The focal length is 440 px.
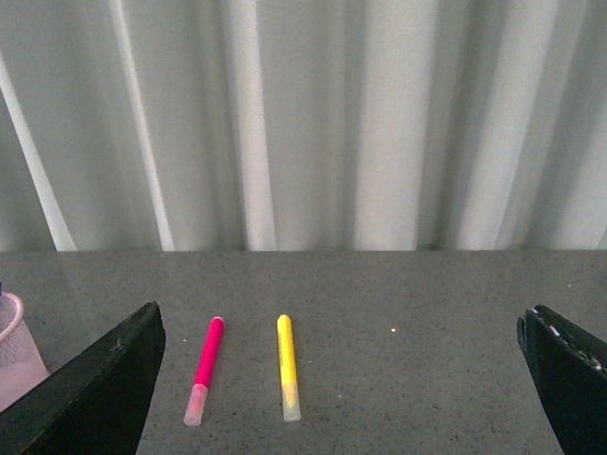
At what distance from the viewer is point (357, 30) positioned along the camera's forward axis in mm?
519

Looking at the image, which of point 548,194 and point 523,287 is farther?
point 548,194

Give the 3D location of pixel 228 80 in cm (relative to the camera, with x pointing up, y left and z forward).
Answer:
(18.8, 9.6, 55.5)

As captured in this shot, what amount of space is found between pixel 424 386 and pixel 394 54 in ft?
1.210

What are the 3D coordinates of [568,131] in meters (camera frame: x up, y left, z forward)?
(0.134, -0.367, 0.602)

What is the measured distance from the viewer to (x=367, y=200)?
0.630 meters

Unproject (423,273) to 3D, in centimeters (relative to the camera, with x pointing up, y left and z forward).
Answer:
(-6.3, -16.4, 60.0)

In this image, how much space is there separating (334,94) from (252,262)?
260mm

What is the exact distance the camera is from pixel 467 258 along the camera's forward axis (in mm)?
630

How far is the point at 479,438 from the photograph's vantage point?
15.15 inches

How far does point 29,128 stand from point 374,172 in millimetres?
452

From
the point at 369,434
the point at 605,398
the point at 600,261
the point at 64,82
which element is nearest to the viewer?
the point at 605,398

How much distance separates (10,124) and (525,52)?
669 millimetres

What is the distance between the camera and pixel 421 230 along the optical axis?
2.205 feet

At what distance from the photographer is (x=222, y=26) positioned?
52.5 centimetres

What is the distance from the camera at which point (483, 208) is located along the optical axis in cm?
62.0

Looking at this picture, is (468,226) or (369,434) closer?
(369,434)

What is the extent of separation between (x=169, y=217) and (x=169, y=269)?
75 millimetres

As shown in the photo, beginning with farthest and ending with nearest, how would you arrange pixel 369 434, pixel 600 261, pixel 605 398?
1. pixel 600 261
2. pixel 369 434
3. pixel 605 398

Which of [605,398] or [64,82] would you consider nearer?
[605,398]

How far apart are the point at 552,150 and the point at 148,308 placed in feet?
2.203

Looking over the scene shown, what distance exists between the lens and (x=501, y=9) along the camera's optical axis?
1.624ft

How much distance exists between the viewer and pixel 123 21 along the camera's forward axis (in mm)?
485
